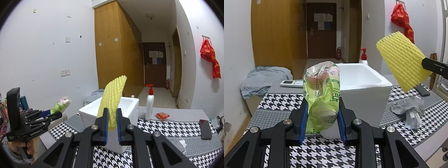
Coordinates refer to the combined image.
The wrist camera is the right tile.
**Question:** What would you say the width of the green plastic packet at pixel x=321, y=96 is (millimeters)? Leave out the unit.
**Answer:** 36

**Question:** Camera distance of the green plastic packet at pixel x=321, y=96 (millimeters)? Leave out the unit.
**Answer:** 111

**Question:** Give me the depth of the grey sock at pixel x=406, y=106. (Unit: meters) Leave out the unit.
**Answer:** 0.300

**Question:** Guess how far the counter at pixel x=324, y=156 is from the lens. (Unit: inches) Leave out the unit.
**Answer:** 8.6

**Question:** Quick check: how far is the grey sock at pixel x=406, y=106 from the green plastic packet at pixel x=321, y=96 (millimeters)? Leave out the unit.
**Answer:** 369

